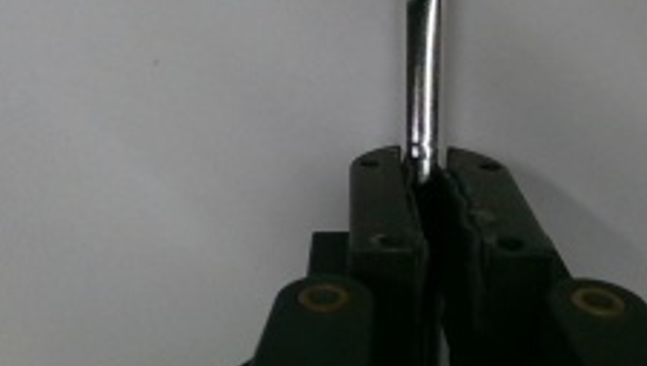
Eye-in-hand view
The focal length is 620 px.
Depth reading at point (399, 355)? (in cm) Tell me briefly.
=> Point (399, 355) sits 7.3 centimetres from the camera.
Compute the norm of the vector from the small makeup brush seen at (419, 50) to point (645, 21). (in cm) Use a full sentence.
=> Taking depth into account, the small makeup brush seen at (419, 50) and point (645, 21) are 4.3 centimetres apart.
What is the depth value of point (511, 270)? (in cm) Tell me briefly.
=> The depth of point (511, 270) is 6.9 centimetres.
